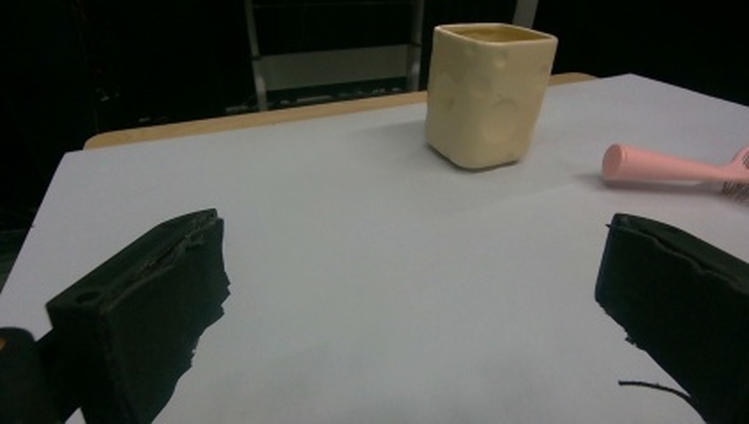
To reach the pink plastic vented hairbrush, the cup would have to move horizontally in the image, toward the right.
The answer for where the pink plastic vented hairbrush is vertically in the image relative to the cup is down.
